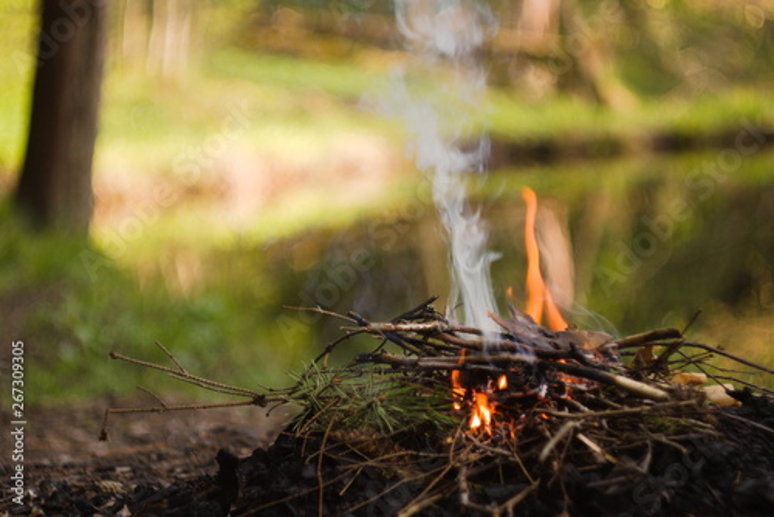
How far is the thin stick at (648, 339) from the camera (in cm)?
292.2
